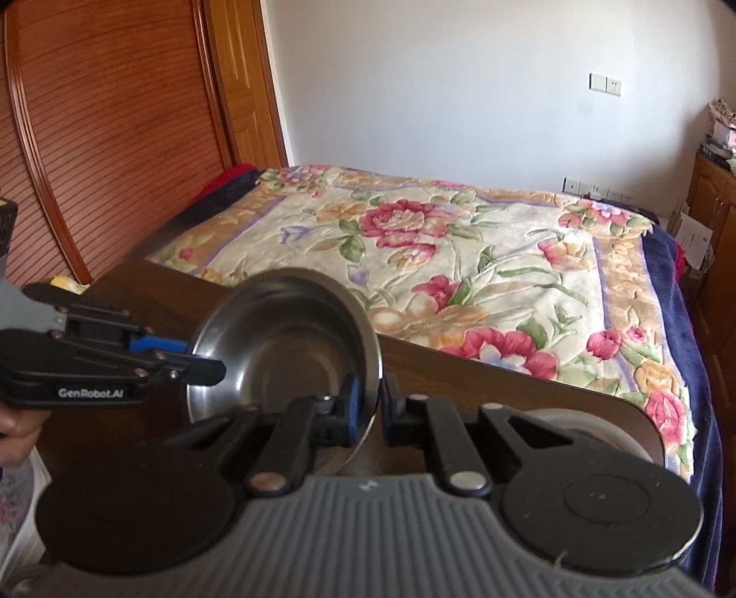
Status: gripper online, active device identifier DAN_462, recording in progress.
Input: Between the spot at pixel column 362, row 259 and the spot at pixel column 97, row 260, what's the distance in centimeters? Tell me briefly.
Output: Approximately 80.3 centimeters.
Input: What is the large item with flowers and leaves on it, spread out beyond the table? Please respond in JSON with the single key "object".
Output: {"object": "bedspread"}
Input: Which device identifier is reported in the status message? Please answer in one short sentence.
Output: The reported device identifier is DAN_462.
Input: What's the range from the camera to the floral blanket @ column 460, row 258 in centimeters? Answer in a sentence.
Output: The depth is 81.4 centimeters.
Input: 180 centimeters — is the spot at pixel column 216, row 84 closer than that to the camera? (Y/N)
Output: Y.
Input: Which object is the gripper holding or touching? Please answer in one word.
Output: Bowl
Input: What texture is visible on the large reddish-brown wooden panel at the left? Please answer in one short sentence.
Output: The panel has a ridged texture of narrow parallel slats.
